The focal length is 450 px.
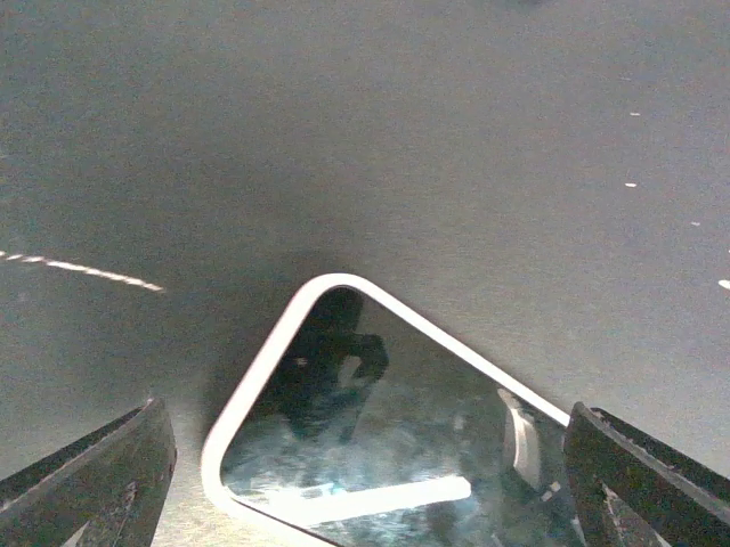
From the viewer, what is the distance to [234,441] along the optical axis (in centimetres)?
12.1

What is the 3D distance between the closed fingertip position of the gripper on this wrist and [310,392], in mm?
38

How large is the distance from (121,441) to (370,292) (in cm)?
7.8

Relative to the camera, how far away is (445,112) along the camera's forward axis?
16.2cm

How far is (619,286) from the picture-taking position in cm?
19.4

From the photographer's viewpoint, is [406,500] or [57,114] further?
[406,500]

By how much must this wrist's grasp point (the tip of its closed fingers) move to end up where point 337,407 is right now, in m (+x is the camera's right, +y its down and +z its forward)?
(-0.009, 0.006, 0.037)

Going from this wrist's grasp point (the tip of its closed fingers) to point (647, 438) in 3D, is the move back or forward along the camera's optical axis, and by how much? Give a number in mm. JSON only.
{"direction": "back", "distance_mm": 18}

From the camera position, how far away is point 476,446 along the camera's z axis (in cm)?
15.0

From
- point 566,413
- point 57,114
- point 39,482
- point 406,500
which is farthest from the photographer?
point 566,413

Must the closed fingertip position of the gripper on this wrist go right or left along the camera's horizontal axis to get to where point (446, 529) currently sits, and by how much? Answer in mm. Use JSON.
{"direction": "right", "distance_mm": 26}

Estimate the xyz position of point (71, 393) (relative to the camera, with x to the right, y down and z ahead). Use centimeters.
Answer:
(-7.8, 3.1, 11.7)

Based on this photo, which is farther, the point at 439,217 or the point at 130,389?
the point at 439,217

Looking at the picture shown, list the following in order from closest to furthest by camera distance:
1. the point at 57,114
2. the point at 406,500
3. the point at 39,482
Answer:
the point at 39,482
the point at 57,114
the point at 406,500

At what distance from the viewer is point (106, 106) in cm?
12.1

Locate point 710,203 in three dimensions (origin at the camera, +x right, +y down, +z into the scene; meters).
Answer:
(0.170, -0.036, 0.218)

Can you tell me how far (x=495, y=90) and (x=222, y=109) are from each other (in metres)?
0.102

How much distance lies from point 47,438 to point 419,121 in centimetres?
14.6

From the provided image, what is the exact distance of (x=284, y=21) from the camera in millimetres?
140

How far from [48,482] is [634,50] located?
0.252m

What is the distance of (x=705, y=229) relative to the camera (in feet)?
0.710

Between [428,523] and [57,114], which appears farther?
[428,523]

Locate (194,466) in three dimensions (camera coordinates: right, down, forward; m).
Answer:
(-0.049, 0.054, 0.127)

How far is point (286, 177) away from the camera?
140 millimetres

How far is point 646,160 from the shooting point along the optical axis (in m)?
0.201

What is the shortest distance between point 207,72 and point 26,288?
0.077 meters

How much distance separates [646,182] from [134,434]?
0.721 ft
